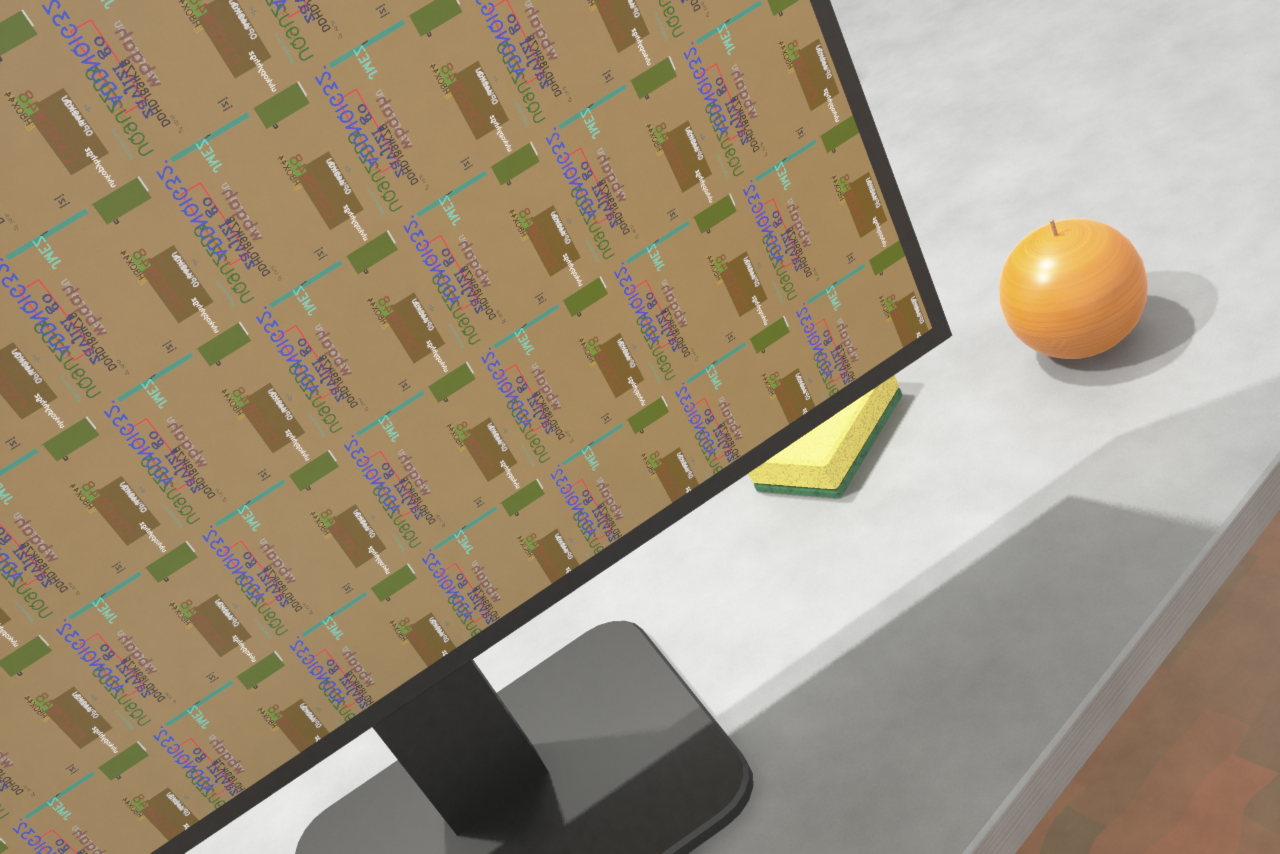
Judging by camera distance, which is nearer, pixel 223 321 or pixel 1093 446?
pixel 223 321

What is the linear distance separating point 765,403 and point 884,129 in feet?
1.718

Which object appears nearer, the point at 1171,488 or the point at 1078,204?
the point at 1171,488

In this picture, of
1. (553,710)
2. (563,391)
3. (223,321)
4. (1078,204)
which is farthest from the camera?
(1078,204)

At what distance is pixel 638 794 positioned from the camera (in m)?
0.703

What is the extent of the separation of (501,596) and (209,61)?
271mm

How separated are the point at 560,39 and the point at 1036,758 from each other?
366mm

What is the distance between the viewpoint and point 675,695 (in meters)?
0.745

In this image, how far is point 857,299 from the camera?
690 mm

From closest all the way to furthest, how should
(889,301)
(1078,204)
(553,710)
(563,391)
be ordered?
(563,391) → (889,301) → (553,710) → (1078,204)

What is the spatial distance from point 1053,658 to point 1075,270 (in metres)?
0.225

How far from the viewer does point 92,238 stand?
54.0cm

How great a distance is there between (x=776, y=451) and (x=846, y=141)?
0.151m

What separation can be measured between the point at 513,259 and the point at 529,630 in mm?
304

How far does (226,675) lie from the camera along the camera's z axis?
633 millimetres

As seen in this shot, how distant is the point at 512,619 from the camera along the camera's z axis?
2.239ft

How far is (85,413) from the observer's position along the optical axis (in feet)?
1.851

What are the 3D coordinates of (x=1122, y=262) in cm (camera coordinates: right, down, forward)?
(26.0, -8.9, 79.0)

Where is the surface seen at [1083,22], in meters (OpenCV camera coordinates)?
(0.348, -0.317, 1.148)

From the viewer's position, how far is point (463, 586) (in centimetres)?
66.4

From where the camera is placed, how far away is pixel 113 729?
621 millimetres

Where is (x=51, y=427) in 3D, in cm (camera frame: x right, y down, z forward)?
(-22.5, 0.0, 56.1)

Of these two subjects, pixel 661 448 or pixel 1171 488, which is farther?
pixel 1171 488
